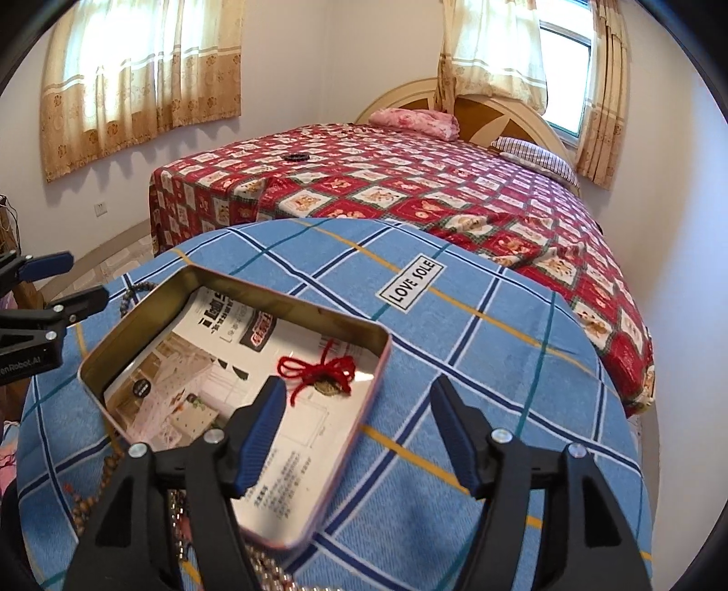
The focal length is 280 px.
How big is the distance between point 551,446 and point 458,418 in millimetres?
156

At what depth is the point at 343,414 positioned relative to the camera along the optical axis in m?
0.180

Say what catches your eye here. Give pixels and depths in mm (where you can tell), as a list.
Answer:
- bed [410,181]: 573 mm
- printed leaflet [236,327]: 228 mm
- open metal tin [150,295]: 190 mm
- red cord charm [319,370]

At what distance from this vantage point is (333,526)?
0.412 ft

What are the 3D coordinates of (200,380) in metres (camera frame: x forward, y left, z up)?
(0.189, 0.120, -0.055)

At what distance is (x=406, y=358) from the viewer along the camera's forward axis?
0.725 ft

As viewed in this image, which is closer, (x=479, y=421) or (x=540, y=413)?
(x=479, y=421)

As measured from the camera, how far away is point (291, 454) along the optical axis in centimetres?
15.7

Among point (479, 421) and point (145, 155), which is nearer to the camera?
point (479, 421)

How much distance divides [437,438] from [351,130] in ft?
5.351

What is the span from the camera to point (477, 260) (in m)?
0.325

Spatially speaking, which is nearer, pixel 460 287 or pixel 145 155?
pixel 460 287

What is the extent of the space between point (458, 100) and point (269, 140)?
1.536 meters

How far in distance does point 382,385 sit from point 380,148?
104.0 cm

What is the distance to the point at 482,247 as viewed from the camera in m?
0.378

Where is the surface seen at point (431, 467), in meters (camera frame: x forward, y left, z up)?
(0.154, -0.049, -0.101)

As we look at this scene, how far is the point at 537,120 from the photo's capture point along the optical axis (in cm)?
132.2

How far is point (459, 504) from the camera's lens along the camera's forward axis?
5.23 inches
